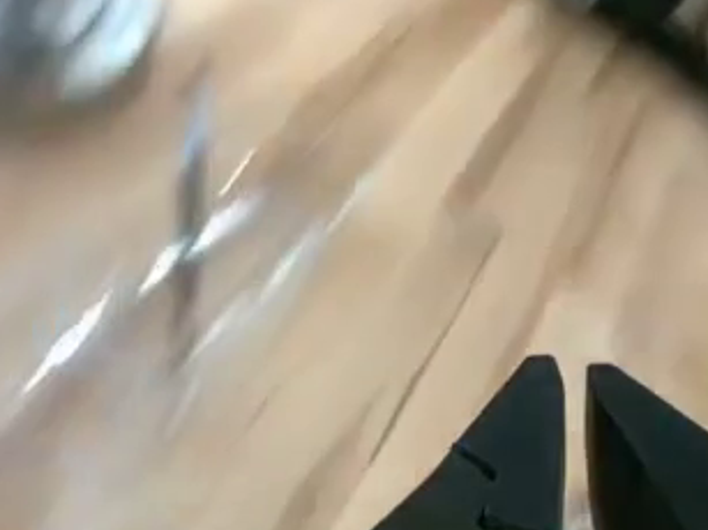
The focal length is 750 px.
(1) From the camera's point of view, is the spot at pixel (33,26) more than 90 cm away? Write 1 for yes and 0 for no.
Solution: 0
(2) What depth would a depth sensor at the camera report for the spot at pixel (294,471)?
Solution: roughly 33.3 cm
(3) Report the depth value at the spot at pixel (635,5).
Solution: roughly 61.8 cm
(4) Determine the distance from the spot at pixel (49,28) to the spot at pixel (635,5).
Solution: roughly 46.7 cm
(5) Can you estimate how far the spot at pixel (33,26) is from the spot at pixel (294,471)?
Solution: roughly 23.1 cm
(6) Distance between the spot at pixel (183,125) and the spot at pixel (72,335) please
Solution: roughly 12.8 cm
